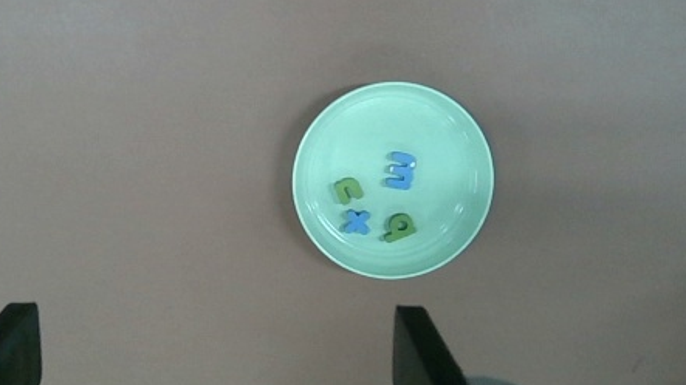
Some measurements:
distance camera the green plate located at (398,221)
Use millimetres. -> The camera is separated from the green plate located at (398,221) by 618 millimetres.
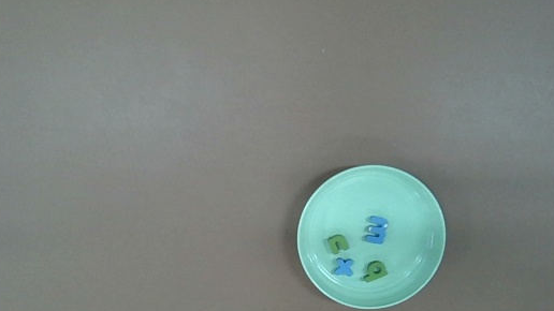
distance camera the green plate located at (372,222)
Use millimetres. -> The camera is separated from the green plate located at (372,222) by 580 millimetres.
